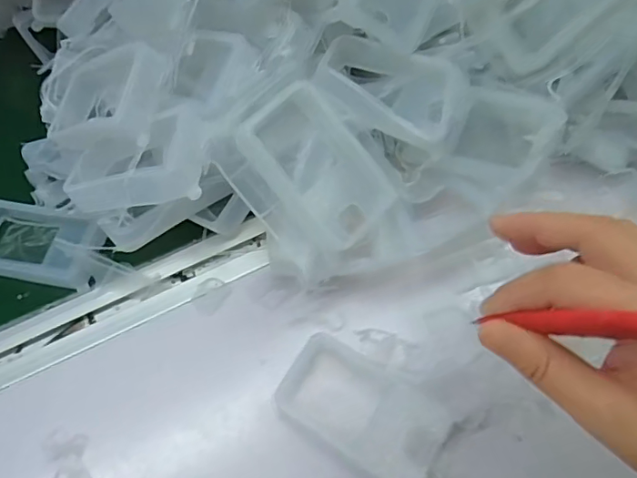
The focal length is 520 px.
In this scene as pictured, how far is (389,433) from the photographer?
293 millimetres

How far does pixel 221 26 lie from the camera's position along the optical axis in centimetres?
33.0

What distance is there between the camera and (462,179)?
0.341m

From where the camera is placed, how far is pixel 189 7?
0.291m

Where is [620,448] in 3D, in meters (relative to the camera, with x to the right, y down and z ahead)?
(0.109, 0.075, 0.195)

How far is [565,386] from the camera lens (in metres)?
0.205

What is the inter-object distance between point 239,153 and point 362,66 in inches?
4.65

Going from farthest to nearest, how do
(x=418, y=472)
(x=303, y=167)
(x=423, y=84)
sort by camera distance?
(x=423, y=84), (x=303, y=167), (x=418, y=472)

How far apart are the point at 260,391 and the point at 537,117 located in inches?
9.41

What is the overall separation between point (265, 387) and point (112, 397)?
9.5 centimetres

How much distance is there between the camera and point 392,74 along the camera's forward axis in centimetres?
35.5

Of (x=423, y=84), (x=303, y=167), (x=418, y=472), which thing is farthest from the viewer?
(x=423, y=84)

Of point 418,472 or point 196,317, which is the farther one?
point 196,317

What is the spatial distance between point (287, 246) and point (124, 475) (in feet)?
0.540

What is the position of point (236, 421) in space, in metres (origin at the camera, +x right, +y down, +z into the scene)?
(-0.050, 0.110, 0.315)

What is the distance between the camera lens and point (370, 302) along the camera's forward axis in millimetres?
356

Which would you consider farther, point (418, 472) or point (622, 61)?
point (622, 61)

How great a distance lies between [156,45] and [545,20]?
241 mm

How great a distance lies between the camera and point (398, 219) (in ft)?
1.082

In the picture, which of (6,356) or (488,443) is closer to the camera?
(488,443)

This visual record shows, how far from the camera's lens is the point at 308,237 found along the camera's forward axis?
1.013 feet

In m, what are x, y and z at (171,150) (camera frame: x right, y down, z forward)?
(-0.081, -0.048, 0.278)

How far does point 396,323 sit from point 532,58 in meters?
0.191
